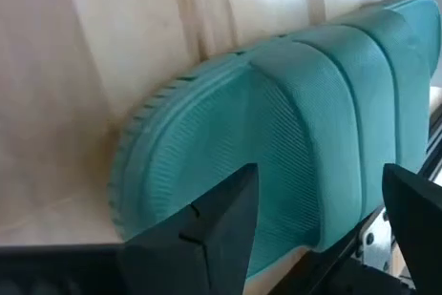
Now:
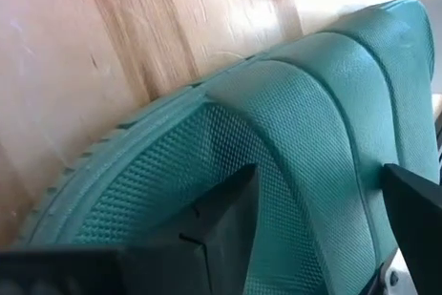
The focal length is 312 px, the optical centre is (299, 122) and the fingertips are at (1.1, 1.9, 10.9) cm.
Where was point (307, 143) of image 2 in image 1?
[324, 115]
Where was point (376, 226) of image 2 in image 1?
[367, 188]
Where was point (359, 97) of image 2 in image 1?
[368, 89]
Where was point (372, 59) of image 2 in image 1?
[383, 56]
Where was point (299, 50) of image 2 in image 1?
[323, 37]
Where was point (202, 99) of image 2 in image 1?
[247, 66]
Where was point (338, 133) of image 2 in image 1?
[348, 112]
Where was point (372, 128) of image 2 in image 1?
[377, 115]
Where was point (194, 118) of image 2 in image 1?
[240, 81]
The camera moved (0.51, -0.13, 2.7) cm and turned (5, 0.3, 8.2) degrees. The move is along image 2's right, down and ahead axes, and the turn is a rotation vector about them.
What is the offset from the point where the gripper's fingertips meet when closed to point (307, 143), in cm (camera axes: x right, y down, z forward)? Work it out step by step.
Match in image 1: (324, 115)
Lens distortion: small, but the shift is too small to rely on once the turn is undone
Depth ≈ 9.6 cm
Right of the camera = (x − centre x) × depth ÷ focal length = (307 − 299) × 9.6 ÷ 312 = 0.2 cm
Down from the camera = (y − centre y) × depth ÷ focal length = (143 − 122) × 9.6 ÷ 312 = 0.6 cm
From the fingertips = (right, down, depth) − fingertips = (0.2, 0.6, 9.6) − (1.1, 1.9, 10.9) = (-0.9, -1.3, -1.3) cm
Would the fingertips close on that exact spot? maybe
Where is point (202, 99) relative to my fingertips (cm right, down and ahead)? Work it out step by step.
Match in image 1: (247, 66)
Lens distortion: small
With the camera's turn undone = (247, 66) rotated by (-5, -0.3, -8.2) degrees = (240, 102)
Parallax in x = 240 − 202 = 38 px
Pixels from centre = 240 − 299 = -59 px
Depth = (focal length × move right − pixels from centre × move ahead) ÷ parallax = (312 × 0.51 − (-59) × 2.7) ÷ 38 = (159.12 − (-159.3)) ÷ 38 = 318.42 ÷ 38 = 8.4 cm
Right of the camera = (x − centre x) × depth ÷ focal length = (202 − 299) × 8.4 ÷ 312 = -2.6 cm
Down from the camera = (y − centre y) × depth ÷ focal length = (99 − 122) × 8.4 ÷ 312 = -0.6 cm
From the fingertips = (right, down, depth) − fingertips = (-2.6, -0.6, 8.4) − (1.1, 1.9, 10.9) = (-3.7, -2.5, -2.5) cm
Would the fingertips close on that exact spot? no
